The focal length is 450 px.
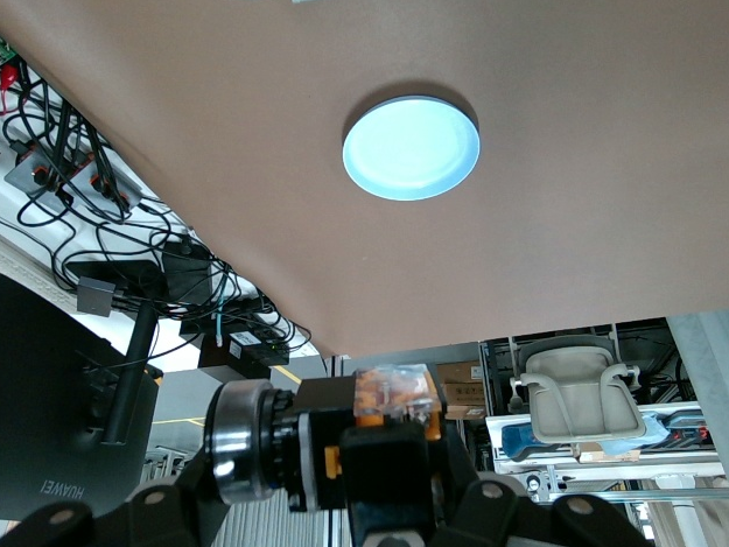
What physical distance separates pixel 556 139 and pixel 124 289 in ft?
2.843

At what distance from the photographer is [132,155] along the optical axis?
0.644 m

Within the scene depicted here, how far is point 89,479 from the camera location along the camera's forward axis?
2.687ft

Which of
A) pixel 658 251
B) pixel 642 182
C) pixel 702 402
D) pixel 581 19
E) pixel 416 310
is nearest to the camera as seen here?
pixel 581 19

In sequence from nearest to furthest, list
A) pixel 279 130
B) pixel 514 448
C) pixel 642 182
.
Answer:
pixel 279 130 → pixel 642 182 → pixel 514 448

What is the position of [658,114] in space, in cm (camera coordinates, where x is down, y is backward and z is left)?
(-21.0, -59.2, -38.9)

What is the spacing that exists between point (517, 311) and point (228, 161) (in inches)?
30.03

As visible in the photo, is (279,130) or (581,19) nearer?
(581,19)

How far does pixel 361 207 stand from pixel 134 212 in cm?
38.4

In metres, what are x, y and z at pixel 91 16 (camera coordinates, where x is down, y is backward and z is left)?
(-0.271, -0.475, 0.289)

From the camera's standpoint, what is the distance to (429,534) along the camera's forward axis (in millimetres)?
117

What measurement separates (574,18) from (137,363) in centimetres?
92.5

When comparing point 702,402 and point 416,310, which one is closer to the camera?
point 416,310

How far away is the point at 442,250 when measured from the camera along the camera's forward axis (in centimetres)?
86.3

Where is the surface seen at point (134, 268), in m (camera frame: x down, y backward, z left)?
(-0.009, -0.908, 0.464)

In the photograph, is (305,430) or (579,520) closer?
(579,520)

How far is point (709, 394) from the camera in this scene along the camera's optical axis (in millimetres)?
1777

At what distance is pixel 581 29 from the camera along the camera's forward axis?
49.3cm

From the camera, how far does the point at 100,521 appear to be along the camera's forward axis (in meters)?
0.108

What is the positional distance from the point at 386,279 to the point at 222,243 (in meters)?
0.338

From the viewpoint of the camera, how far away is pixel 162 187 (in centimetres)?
70.2

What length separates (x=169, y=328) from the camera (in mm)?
1115

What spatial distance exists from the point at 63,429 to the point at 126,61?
2.063 ft
